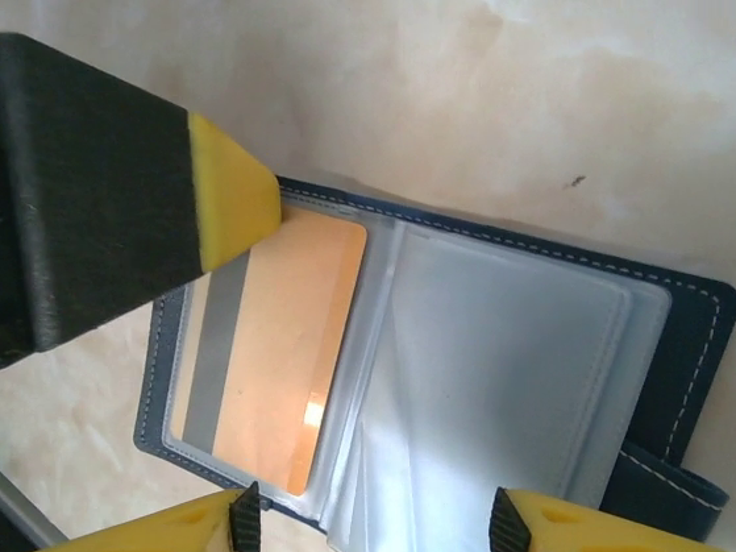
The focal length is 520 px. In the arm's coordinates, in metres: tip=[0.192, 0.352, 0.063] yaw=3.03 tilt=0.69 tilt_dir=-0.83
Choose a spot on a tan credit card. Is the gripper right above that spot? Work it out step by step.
Tan credit card: at (267, 320)
Where the gripper would land: (466, 456)
Gap right in the picture ≈ -0.061 m
Gap up in the picture ≈ 0.034 m
Picture right, in the arm's axes = (cos(yaw), sin(yaw)) = (cos(3.03), sin(3.03)) = (-0.994, 0.111)
Picture up, in the arm's axes = (-sin(yaw), cos(yaw)) = (-0.111, -0.994)
Move = gap right × picture right + gap up × picture up = -0.061 × (-0.994, 0.111) + 0.034 × (-0.111, -0.994) = (0.057, -0.041) m
Target = tip + move = (0.192, 0.352) + (0.057, -0.041) = (0.249, 0.311) m
Length of the move = √(0.057² + (-0.041)²) = 0.070 m
Lined up (within 0.02 m)? 0.070 ≥ 0.02, so no
